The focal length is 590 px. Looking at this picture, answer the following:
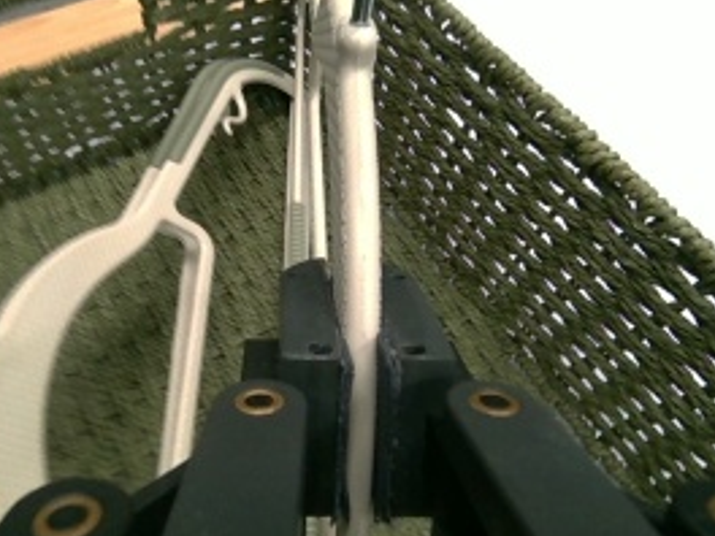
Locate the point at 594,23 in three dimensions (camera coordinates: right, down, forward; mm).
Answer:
(168, -177, 449)

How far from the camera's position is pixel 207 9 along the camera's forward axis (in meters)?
0.283

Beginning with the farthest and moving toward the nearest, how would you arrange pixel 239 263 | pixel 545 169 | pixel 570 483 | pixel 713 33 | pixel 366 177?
pixel 713 33, pixel 239 263, pixel 545 169, pixel 366 177, pixel 570 483

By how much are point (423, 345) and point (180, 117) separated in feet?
0.721

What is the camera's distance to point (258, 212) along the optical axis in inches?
12.00

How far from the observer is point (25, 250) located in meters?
0.269

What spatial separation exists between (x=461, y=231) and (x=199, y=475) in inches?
9.34

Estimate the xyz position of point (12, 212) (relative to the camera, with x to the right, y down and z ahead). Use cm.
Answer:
(-17.5, -2.8, 27.9)

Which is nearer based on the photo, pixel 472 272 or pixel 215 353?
pixel 215 353

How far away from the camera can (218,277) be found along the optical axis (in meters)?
0.281

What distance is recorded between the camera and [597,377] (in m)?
0.251

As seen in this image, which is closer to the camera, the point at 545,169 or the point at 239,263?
the point at 545,169

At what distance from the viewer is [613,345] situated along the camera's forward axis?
235mm

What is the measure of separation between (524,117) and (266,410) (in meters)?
0.180

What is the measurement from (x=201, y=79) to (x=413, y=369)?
24.8cm

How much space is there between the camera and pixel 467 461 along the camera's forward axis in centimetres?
6.8

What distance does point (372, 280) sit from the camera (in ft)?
0.286
